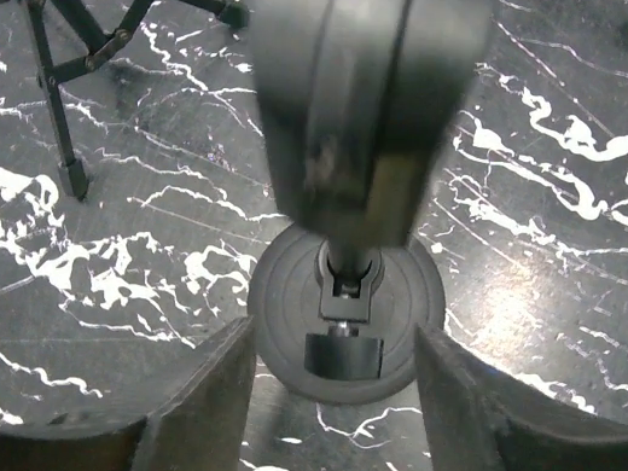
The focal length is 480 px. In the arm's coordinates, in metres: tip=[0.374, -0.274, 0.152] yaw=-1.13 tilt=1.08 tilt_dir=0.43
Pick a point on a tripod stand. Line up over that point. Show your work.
Tripod stand: at (232, 15)
Spot straight below the gripper: (334, 333)
Error right in the picture ≈ -0.068 m
Error up in the picture ≈ 0.215 m
Picture right, in the arm's axes = (cos(yaw), sin(yaw)) = (cos(-1.13), sin(-1.13)) = (0.427, -0.904)
Picture up, in the arm's axes = (-sin(yaw), cos(yaw)) = (0.904, 0.427)
Move = error right * picture right + error up * picture up = -0.068 * (0.427, -0.904) + 0.215 * (0.904, 0.427) = (0.165, 0.153) m
Goal = tip + move = (0.374, -0.274) + (0.165, 0.153) = (0.539, -0.121) m
Distance to move = sqrt(0.165^2 + 0.153^2) = 0.225 m
Lined up to begin with (within 0.02 m)? 0.225 >= 0.02, so no
